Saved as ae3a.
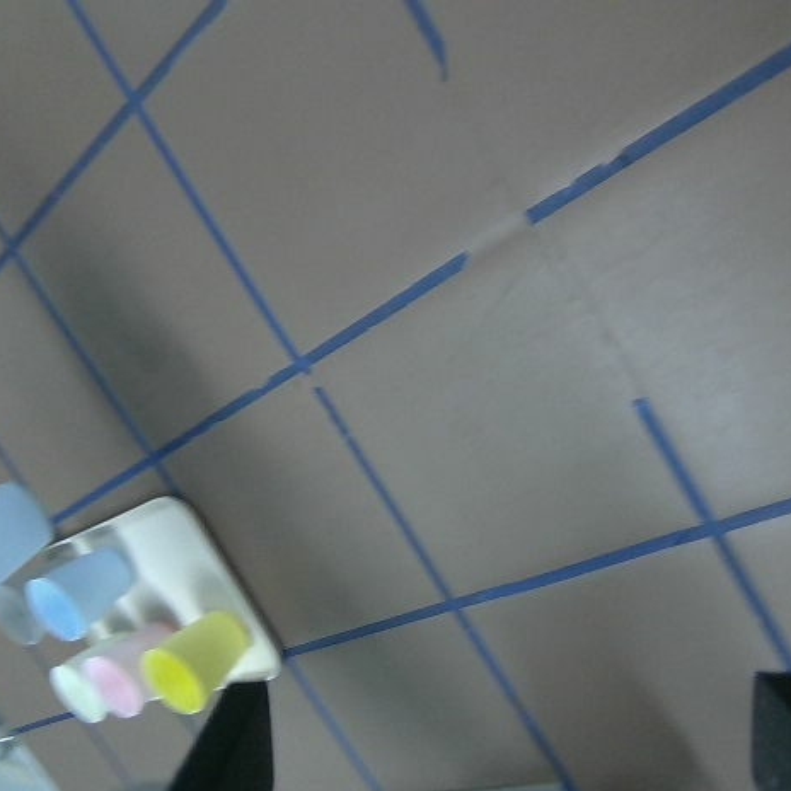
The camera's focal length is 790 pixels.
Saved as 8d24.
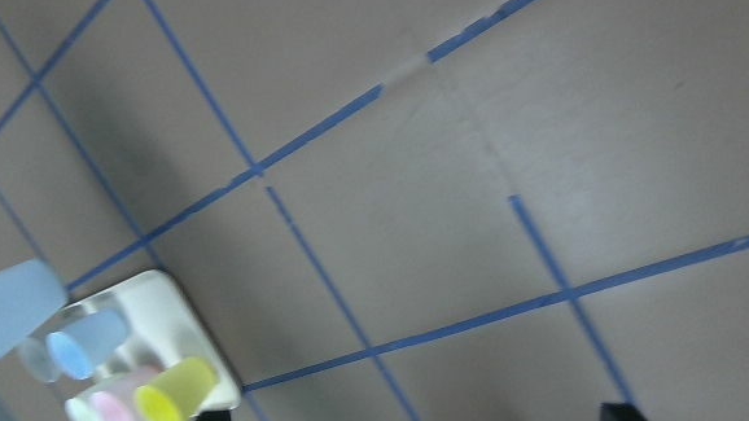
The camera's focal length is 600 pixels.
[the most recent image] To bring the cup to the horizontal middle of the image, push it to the right.
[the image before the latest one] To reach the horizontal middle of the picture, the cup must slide right.
